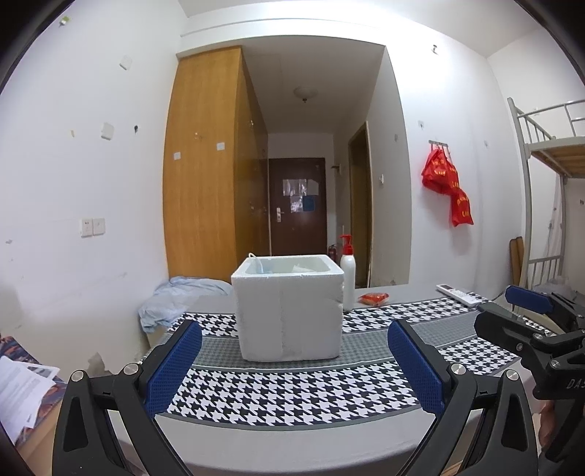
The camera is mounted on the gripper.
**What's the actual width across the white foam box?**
roughly 17.4 centimetres

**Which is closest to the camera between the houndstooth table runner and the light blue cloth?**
The houndstooth table runner.

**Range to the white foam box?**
The depth is 34.8 centimetres.

